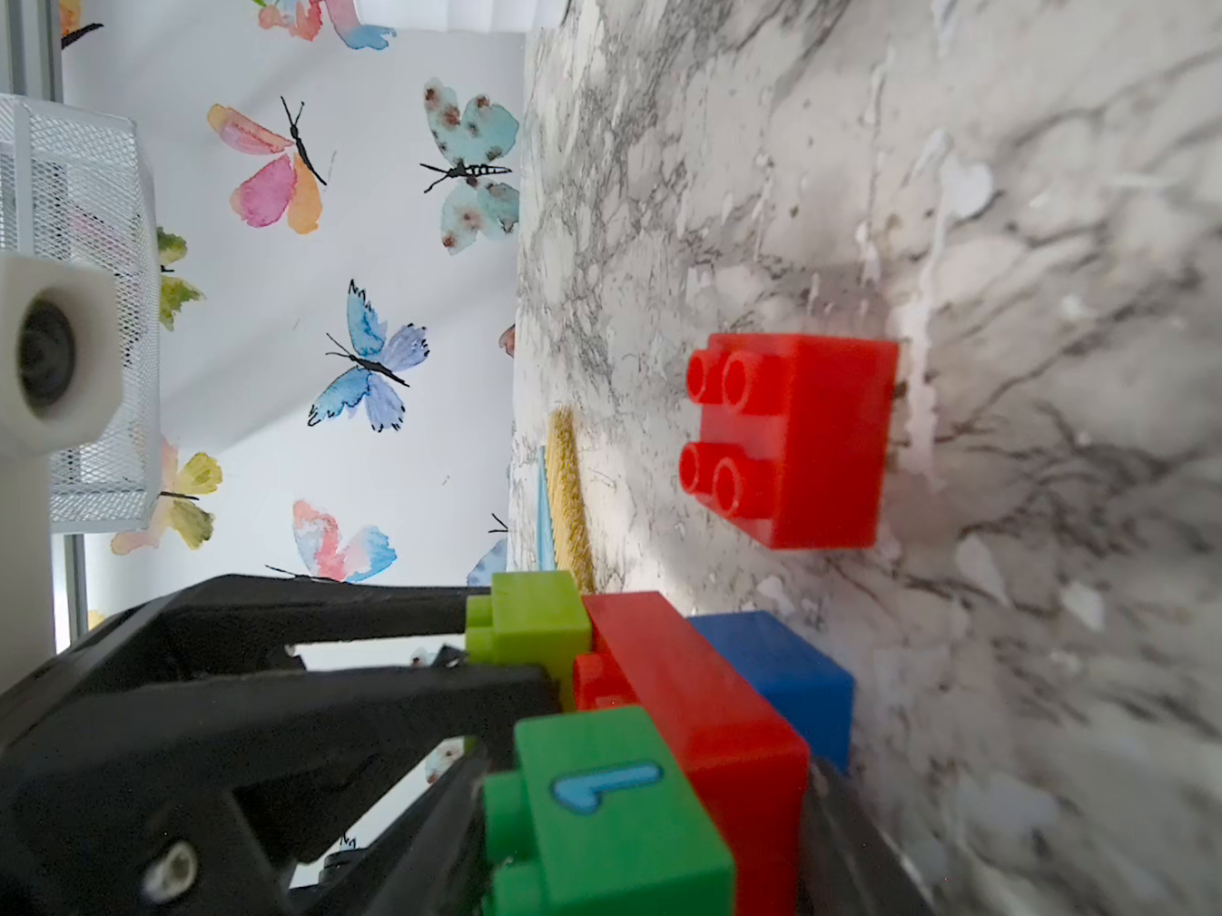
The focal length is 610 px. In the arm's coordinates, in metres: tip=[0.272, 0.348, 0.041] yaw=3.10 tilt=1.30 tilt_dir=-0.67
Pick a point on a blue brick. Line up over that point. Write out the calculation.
Blue brick: at (779, 674)
Where the gripper would land: (635, 799)
Error right in the picture ≈ -0.001 m
Error up in the picture ≈ 0.016 m
Picture right, in the arm's axes = (cos(yaw), sin(yaw)) = (cos(3.10), sin(3.10)) = (-0.999, 0.042)
Picture up, in the arm's axes = (-sin(yaw), cos(yaw)) = (-0.042, -0.999)
Move = error right * picture right + error up * picture up = -0.001 * (-0.999, 0.042) + 0.016 * (-0.042, -0.999) = (0.000, -0.016) m
Goal = tip + move = (0.272, 0.348) + (0.000, -0.016) = (0.272, 0.332) m
Distance to move = sqrt(0.000^2 + (-0.016)^2) = 0.016 m
Lined up before moving (within 0.02 m)? 0.016 < 0.02, so yes
